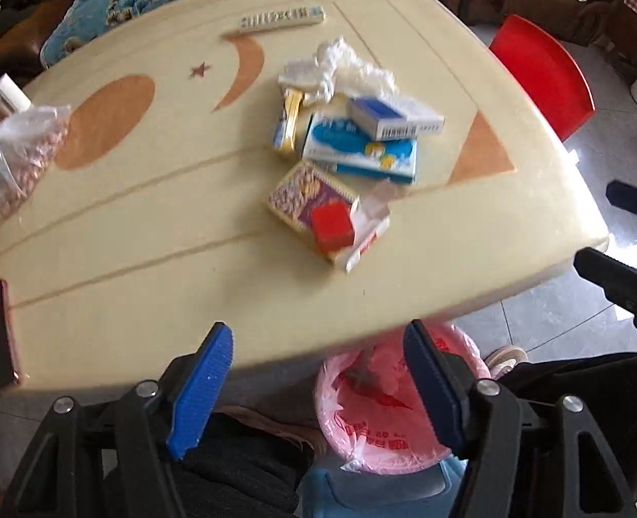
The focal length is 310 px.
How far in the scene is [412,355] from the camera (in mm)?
106

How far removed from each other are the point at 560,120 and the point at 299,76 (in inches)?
18.46

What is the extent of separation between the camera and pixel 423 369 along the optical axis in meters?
0.096

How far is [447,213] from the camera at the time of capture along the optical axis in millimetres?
288

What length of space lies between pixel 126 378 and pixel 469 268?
350mm

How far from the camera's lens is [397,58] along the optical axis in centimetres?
36.3

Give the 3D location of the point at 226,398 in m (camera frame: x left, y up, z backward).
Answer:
(0.220, -0.333, -0.676)

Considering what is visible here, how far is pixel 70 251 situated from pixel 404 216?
1.282 ft

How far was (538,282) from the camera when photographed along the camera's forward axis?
0.271 meters

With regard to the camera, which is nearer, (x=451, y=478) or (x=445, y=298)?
(x=445, y=298)

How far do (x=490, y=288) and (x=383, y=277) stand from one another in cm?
10.6

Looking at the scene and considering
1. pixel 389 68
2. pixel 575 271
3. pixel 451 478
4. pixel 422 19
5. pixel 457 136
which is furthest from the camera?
pixel 575 271

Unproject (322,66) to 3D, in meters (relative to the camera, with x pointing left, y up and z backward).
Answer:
(-0.004, 0.218, -0.308)

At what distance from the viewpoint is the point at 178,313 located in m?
0.271

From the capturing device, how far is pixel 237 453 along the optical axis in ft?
1.196

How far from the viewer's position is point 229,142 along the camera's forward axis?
0.328 metres

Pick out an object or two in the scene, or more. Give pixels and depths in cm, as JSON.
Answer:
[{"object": "red stool", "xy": [542, 74], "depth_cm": 41.0}, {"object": "remote", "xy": [281, 18], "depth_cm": 38.5}, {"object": "red box", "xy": [331, 227], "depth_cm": 23.5}, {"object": "patterned packet", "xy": [302, 196], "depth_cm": 27.6}, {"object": "blue stool", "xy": [372, 508], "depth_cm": 40.9}, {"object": "cream table", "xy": [141, 247], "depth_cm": 29.4}]

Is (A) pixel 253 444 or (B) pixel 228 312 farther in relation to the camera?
(A) pixel 253 444
